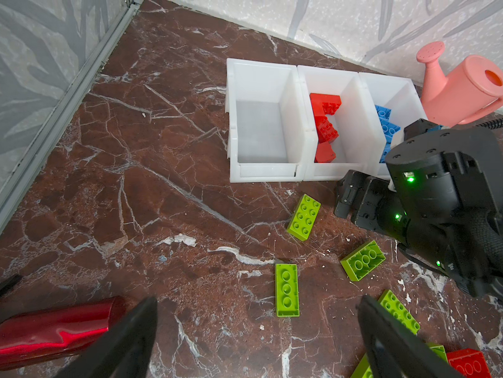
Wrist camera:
If a scanner swept across the photo starting from its right edge, which would it reach first, the lime green brick at pixel (307, 208) or the red bottle at pixel (45, 335)? The lime green brick
Which side of the lime green brick at pixel (307, 208) would I tap, left or right as seen in the image, to move it closer to the red bottle at pixel (45, 335)? Right
In a camera coordinate system whose z axis points into the scene, would the red bottle at pixel (45, 335) sit at a higher z than the lime green brick at pixel (307, 208)? No
Scrolling through this picture from its lower end, which of the lime green brick at pixel (307, 208) or the red bottle at pixel (45, 335) do you come across first? The red bottle
